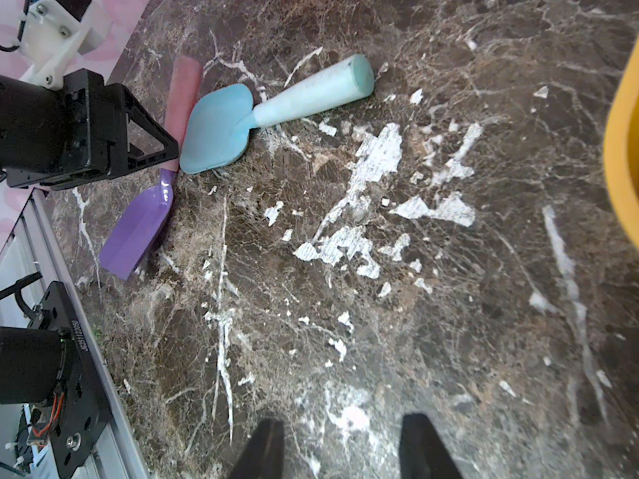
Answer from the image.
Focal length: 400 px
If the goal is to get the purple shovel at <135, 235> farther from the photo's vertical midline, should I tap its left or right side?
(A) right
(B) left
(A)
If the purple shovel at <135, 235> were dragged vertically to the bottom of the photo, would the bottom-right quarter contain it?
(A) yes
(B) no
(B)
